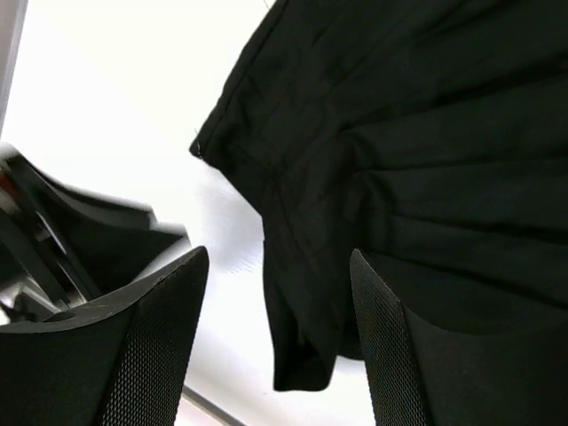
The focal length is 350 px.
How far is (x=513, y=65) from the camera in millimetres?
299

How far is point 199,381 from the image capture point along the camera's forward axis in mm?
449

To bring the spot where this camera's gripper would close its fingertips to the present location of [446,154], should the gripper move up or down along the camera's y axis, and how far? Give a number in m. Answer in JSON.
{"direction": "up", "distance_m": 0.070}

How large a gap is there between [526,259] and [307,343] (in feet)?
0.69

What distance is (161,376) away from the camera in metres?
0.10

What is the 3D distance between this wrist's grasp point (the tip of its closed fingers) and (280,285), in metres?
0.18

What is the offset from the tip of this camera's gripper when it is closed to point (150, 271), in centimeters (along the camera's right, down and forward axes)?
(-10.4, 2.8, 12.0)

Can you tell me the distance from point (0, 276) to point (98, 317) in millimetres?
194

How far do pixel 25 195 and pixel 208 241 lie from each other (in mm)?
236

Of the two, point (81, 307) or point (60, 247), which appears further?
point (60, 247)

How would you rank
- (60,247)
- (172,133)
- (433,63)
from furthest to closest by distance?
1. (172,133)
2. (433,63)
3. (60,247)

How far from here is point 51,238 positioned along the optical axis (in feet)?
0.71

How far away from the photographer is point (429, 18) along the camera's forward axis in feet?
1.04

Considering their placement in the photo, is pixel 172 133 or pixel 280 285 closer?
pixel 280 285

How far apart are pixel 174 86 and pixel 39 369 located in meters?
0.43

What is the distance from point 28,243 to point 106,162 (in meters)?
0.30

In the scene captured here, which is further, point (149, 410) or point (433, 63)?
point (433, 63)

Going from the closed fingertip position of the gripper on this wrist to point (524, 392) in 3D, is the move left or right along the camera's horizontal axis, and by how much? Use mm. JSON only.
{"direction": "right", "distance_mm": 35}

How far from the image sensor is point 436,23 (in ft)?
1.03

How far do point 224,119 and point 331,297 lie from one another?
0.716ft

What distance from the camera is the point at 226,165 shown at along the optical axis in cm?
39.7

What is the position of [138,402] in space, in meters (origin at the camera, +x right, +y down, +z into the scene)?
(-0.038, 0.048, 0.085)

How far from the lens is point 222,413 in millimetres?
439

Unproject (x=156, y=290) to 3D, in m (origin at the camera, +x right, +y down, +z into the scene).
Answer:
(-0.038, 0.022, 0.097)

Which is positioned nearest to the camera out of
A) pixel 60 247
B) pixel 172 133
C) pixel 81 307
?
pixel 81 307

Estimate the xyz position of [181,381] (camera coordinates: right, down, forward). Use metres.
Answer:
(-0.037, 0.056, 0.114)

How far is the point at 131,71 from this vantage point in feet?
1.49
